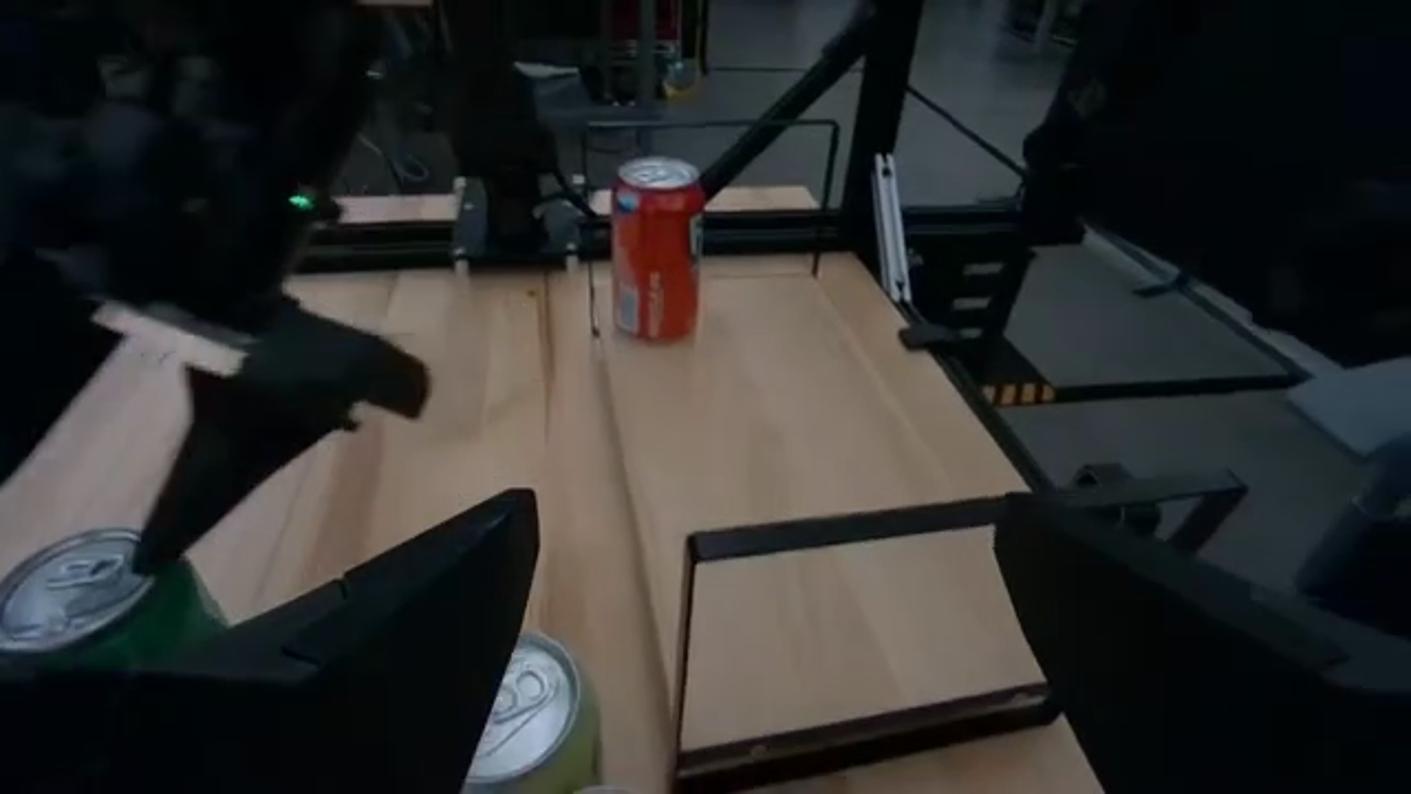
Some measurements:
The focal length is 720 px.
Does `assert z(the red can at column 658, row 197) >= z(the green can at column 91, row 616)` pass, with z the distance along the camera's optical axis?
yes

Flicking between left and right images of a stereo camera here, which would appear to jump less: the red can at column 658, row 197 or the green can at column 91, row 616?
the red can

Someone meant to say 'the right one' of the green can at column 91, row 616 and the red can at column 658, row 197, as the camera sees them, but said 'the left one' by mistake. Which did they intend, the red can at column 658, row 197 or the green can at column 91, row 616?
the red can

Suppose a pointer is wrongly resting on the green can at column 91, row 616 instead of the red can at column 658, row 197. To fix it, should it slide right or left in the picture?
right

